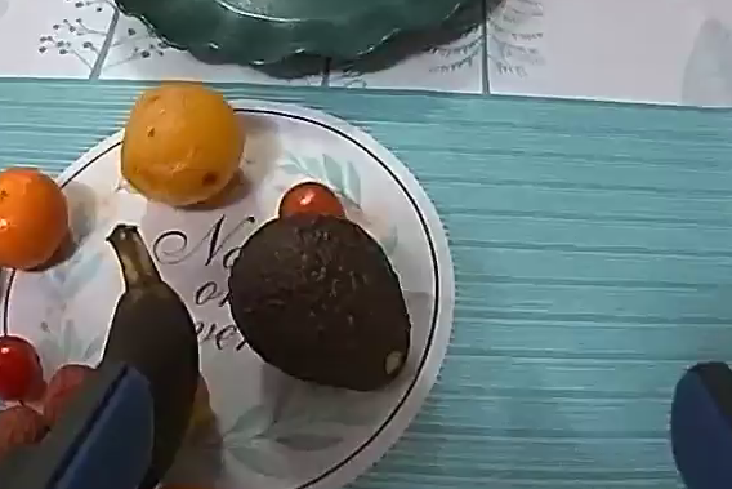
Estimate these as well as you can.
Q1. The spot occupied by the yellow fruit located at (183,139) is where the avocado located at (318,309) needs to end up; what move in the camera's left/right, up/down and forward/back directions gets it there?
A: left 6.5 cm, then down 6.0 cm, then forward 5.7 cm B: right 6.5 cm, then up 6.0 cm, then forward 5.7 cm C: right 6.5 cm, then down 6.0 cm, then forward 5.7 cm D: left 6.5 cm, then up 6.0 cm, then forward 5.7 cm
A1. D

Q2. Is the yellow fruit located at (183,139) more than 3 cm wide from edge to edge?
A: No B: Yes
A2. B

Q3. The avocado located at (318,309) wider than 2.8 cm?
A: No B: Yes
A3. B

